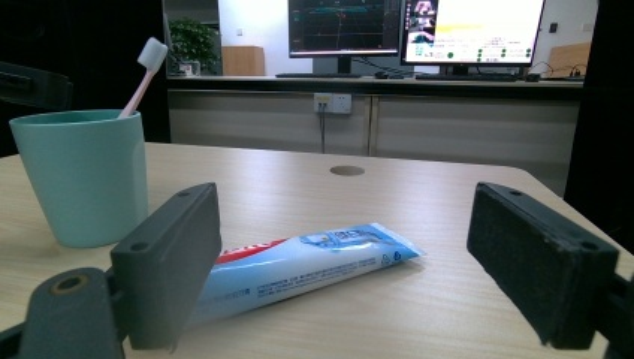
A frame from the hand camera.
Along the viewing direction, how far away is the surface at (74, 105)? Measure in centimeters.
119.6 cm
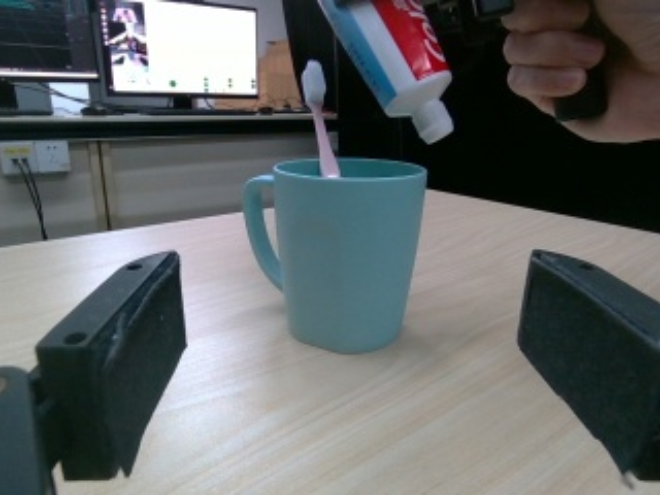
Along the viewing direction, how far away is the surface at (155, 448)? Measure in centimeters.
18.0 cm
